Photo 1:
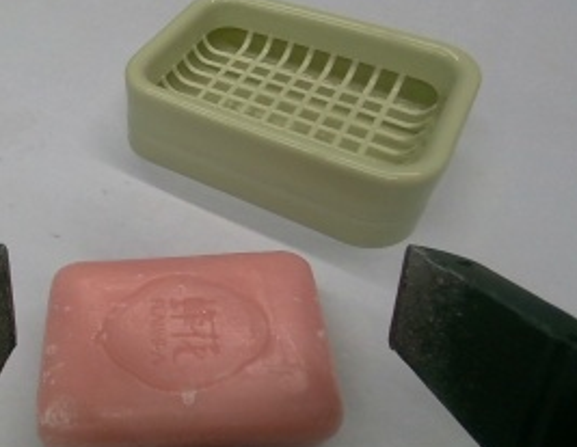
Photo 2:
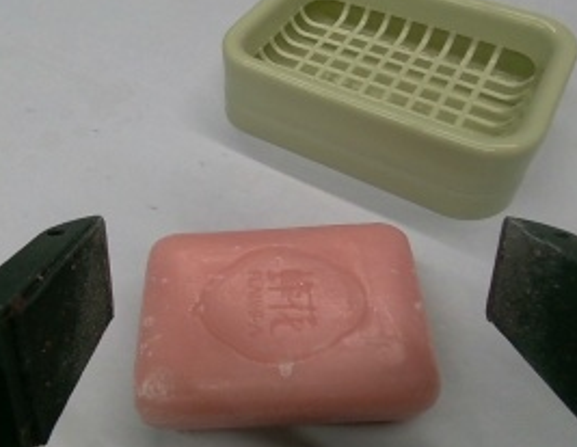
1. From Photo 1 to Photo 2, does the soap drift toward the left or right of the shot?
right
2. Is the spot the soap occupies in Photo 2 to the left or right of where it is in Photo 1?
right
